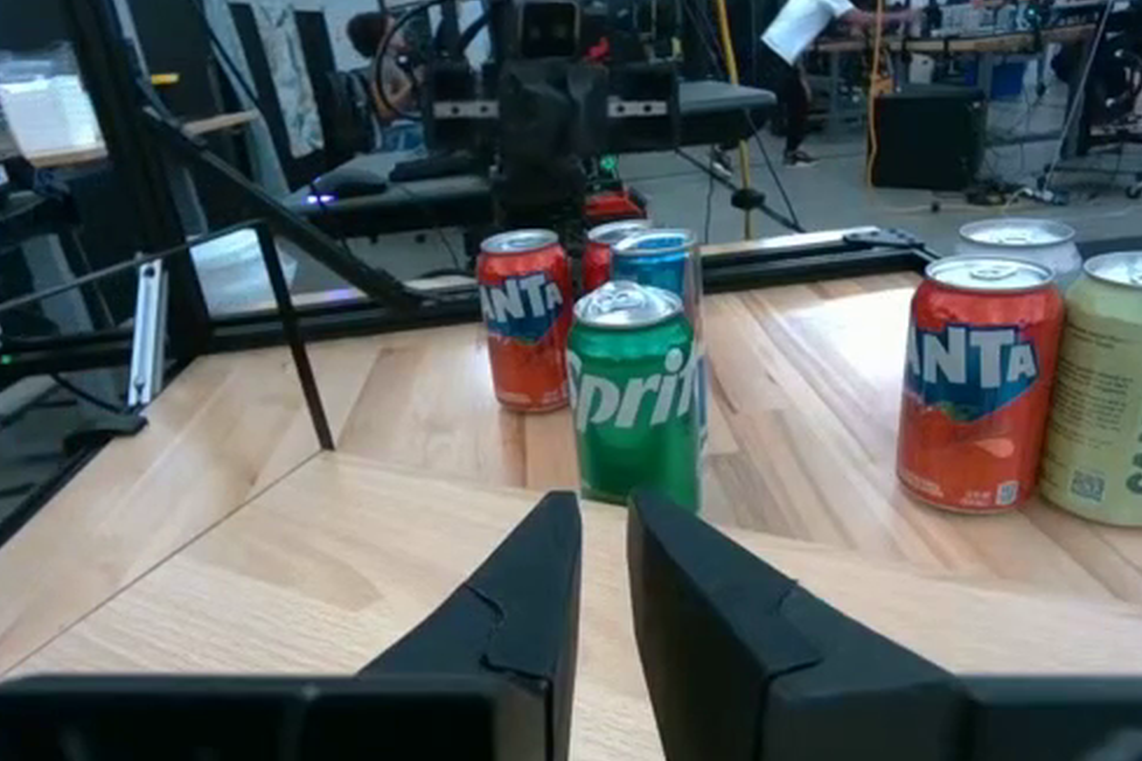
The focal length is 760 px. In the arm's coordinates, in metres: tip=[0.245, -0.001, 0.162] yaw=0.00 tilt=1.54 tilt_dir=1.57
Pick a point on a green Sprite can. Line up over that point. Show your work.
Green Sprite can: at (631, 395)
Where the gripper would land: below the image
Error right in the image ≈ 0.023 m
Error up in the image ≈ 0.224 m
Image right, in the arm's axes = (cos(yaw), sin(yaw)) = (cos(0.00), sin(0.00)) = (1.000, 0.000)
Image up, in the arm's axes = (-sin(yaw), cos(yaw)) = (0.000, 1.000)
Move = error right × image right + error up × image up = 0.023 × (1.000, 0.000) + 0.224 × (0.000, 1.000) = (0.023, 0.224) m
Goal = tip + move = (0.245, -0.001) + (0.023, 0.224) = (0.268, 0.223) m
Distance to move = √(0.023² + 0.224²) = 0.225 m
Lined up before moving (within 0.02 m)? 0.225 ≥ 0.02, so no
